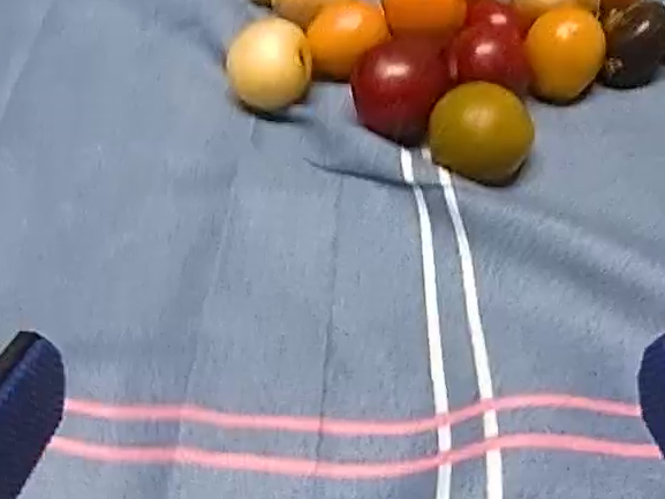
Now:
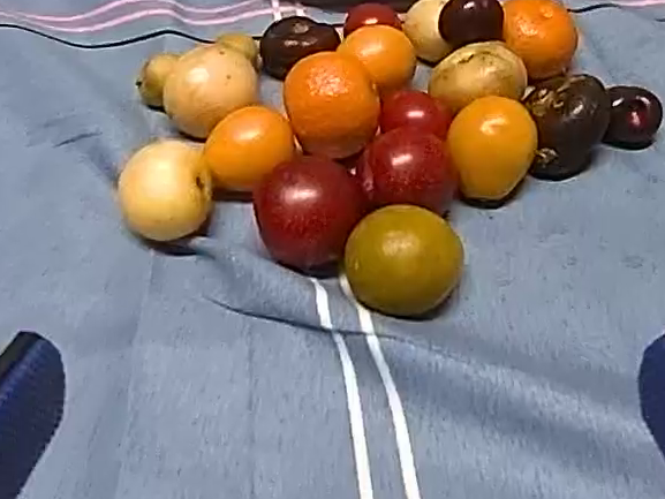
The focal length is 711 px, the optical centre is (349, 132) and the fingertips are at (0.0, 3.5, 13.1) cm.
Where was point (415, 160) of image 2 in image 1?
[496, 50]
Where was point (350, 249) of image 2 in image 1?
[434, 116]
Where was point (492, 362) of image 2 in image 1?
[554, 219]
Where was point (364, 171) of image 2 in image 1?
[450, 58]
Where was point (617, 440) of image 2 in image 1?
[661, 293]
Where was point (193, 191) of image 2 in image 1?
[296, 64]
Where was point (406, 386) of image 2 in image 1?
[475, 236]
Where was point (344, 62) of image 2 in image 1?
out of view
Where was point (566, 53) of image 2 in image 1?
out of view
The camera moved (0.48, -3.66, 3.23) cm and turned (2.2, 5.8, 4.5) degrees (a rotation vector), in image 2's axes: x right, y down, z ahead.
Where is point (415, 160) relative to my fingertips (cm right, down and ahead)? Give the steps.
In image 1: (496, 50)
Lens distortion: small
With the camera's turn undone = (496, 50) rotated by (-2.2, -5.8, -4.5) degrees = (416, 70)
Parallax in y = 70 - 160 = -90 px
Pixels from centre = 70 - 132 = -62 px
Depth = (focal length × move down - pixels from centre × move ahead) / parallax = (711 × (-3.66) - (-62) × 3.23) / (-90) = (-2602.26 - (-200.26)) / (-90) = -2402 / (-90) = 26.7 cm
Right of the camera = (x - centre x) × depth / focal length = (415 - 349) × 26.7 / 711 = 2.5 cm
Down from the camera = (y - centre y) × depth / focal length = (160 - 132) × 26.7 / 711 = 1.1 cm
From the fingertips = (right, down, depth) - fingertips = (2.5, 1.1, 26.7) - (0.0, 3.5, 13.1) = (2.5, -2.4, 13.6) cm
Between the fingers? no
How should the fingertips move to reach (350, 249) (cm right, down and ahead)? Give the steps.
In image 1: (434, 116)
Lens distortion: small
With the camera's turn undone = (434, 116) rotated by (-2.2, -5.8, -4.5) degrees = (361, 140)
Parallax in y = 140 - 249 = -109 px
Pixels from centre = 140 - 132 = 8 px
Depth = (focal length × move down - pixels from centre × move ahead) / parallax = (711 × (-3.66) - 8 × 3.23) / (-109) = (-2602.26 - 25.84) / (-109) = -2628.1 / (-109) = 24.1 cm
Right of the camera = (x - centre x) × depth / focal length = (350 - 349) × 24.1 / 711 = 0.0 cm
Down from the camera = (y - centre y) × depth / focal length = (249 - 132) × 24.1 / 711 = 4.0 cm
From the fingertips = (right, down, depth) - fingertips = (0.0, 4.0, 24.1) - (0.0, 3.5, 13.1) = (0.0, 0.5, 11.0) cm
Between the fingers? no
